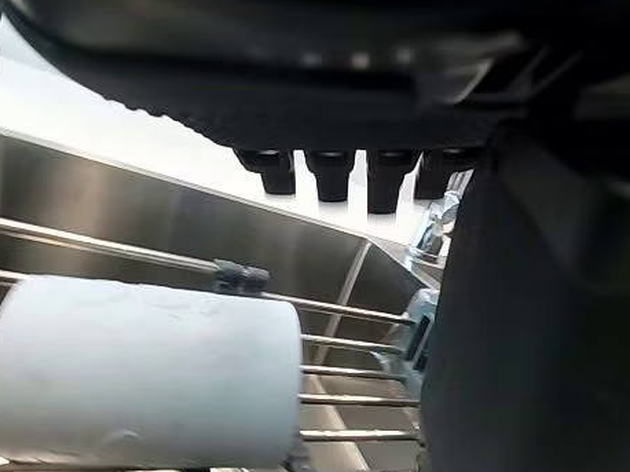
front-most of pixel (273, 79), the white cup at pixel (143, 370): pixel (273, 79)
